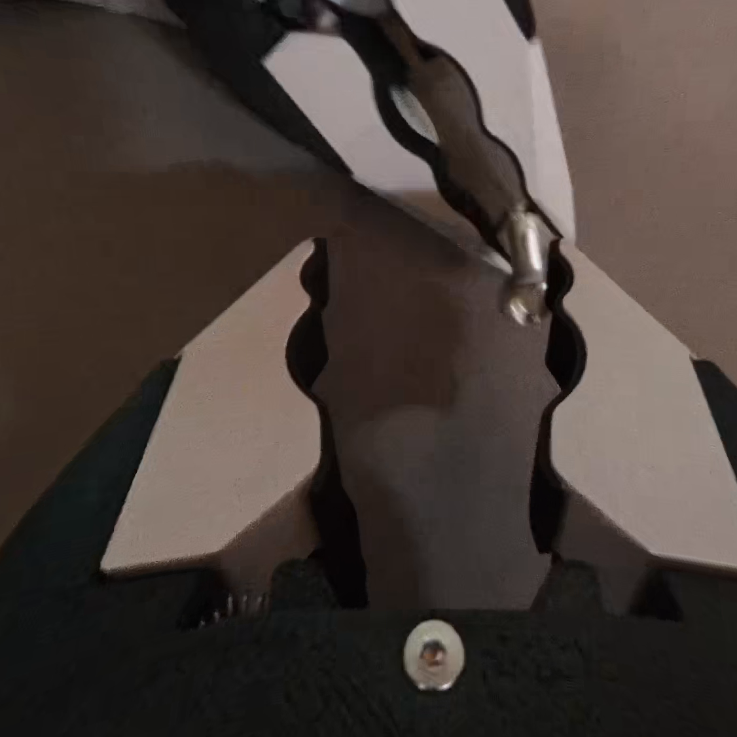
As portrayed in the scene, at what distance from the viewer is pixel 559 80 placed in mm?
207

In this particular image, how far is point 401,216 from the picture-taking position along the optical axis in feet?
0.620

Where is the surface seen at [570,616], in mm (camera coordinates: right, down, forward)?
(21, 24, 55)

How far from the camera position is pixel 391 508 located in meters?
0.163

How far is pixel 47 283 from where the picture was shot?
18.1 cm

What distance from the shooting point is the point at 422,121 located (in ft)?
0.617

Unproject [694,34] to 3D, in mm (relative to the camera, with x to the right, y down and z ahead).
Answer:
(160, -163, 216)

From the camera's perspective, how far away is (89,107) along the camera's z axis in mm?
200

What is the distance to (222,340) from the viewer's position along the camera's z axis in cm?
10.1

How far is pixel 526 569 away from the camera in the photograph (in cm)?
15.8

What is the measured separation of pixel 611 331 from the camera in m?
0.093

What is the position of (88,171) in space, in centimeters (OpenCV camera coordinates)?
(-9.6, -7.2, 19.2)
